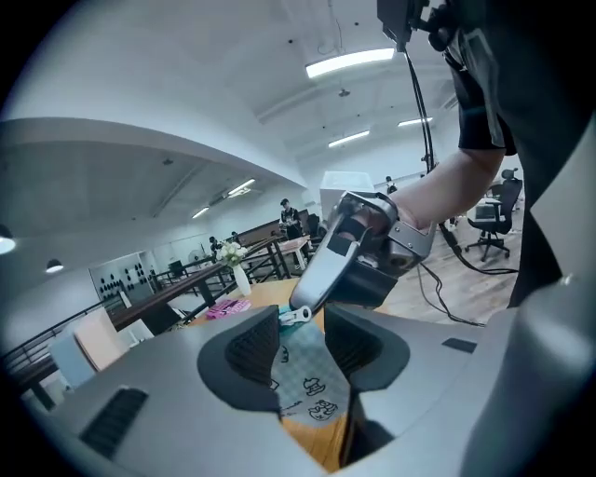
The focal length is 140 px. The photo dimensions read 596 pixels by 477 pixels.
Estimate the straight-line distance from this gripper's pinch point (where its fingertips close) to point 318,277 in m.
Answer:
0.022

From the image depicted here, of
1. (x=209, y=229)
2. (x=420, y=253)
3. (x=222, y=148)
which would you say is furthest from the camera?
(x=209, y=229)

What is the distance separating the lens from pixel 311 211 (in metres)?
5.242

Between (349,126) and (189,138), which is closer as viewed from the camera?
(189,138)

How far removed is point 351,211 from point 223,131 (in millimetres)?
2058

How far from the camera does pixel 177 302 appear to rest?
3623mm

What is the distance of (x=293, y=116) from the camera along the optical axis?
103.89 inches

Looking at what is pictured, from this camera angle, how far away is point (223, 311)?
640mm

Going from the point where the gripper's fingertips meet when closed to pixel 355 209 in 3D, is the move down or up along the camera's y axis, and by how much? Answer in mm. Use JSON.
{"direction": "up", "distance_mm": 84}

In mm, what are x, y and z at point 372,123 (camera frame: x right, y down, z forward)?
(2271, -3530, 3360)

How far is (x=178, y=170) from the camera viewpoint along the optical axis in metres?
2.757

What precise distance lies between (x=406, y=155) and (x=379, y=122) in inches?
62.35

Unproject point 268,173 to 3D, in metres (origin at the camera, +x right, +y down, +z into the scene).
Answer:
(-0.559, -1.190, 2.471)

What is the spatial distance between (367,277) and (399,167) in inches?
230.53

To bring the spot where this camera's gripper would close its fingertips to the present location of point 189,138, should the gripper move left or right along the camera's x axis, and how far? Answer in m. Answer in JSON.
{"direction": "left", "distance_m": 0.979}

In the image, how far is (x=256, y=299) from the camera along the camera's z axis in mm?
771

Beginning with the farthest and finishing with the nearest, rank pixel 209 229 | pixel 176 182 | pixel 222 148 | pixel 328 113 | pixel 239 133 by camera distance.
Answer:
pixel 209 229 → pixel 176 182 → pixel 328 113 → pixel 239 133 → pixel 222 148

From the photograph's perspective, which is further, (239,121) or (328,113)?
(328,113)

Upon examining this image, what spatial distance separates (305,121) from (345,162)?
7.130 ft

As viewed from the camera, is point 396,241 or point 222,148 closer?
point 396,241

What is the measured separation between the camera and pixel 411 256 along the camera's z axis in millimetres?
121

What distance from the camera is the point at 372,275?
0.460ft

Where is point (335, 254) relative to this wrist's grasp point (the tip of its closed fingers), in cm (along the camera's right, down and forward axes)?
(2.4, -3.8, 0.7)

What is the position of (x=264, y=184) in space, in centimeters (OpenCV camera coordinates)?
(-132.8, -201.7, 514.5)

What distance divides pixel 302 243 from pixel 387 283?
203.9 cm

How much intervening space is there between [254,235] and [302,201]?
228.8cm

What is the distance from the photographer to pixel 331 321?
85mm
